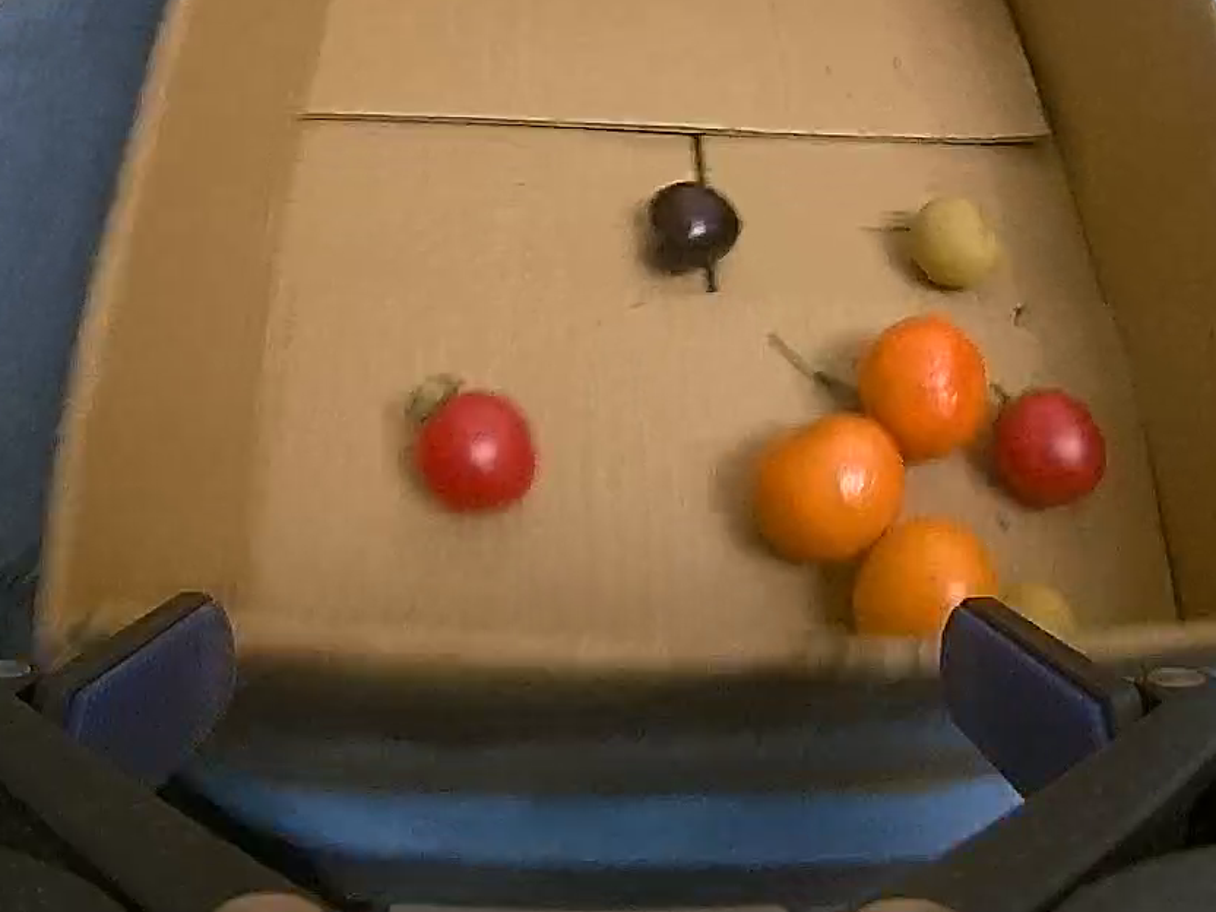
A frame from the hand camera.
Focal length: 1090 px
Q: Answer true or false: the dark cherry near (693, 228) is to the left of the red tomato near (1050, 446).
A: true
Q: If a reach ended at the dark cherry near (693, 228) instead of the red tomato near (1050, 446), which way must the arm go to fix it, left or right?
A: right
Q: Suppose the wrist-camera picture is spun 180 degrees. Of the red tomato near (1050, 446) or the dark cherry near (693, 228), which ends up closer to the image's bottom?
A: the dark cherry
